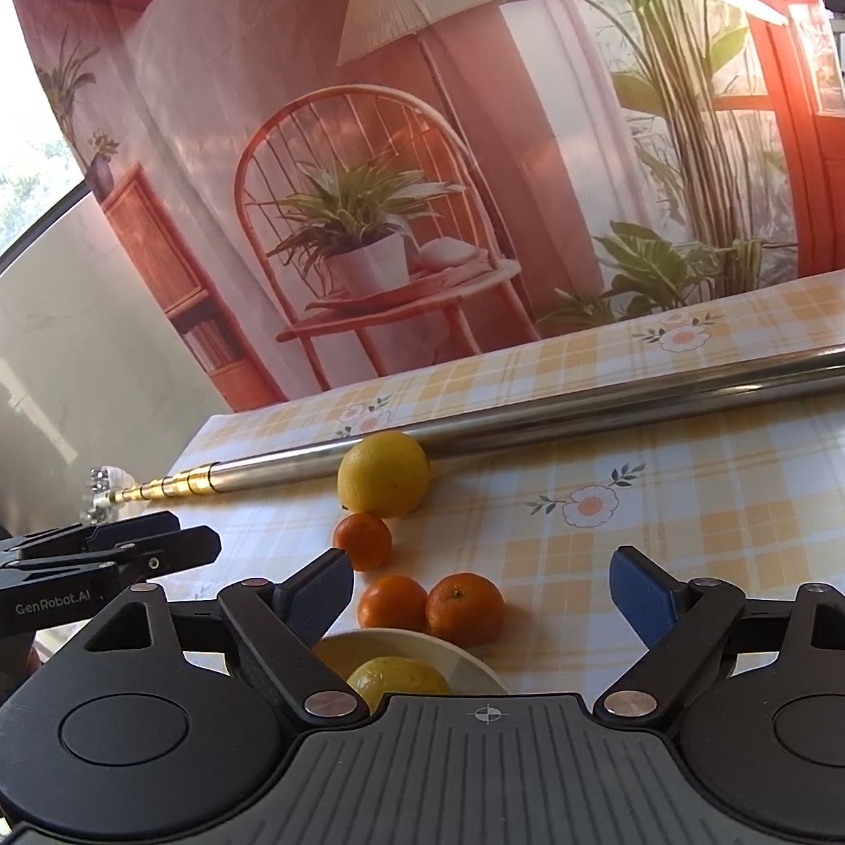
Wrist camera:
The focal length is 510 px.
Give me the depth of the small orange at x=465, y=607. Report lengths in m. Answer in JSON.
=> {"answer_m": 0.223}
Width of the big lemon at x=386, y=471 please. Report lengths in m. Answer in JSON.
=> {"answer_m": 0.058}
What's the z-distance of the big lemon at x=386, y=471 from the camera (m)? Answer in JSON.
=> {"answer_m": 0.298}
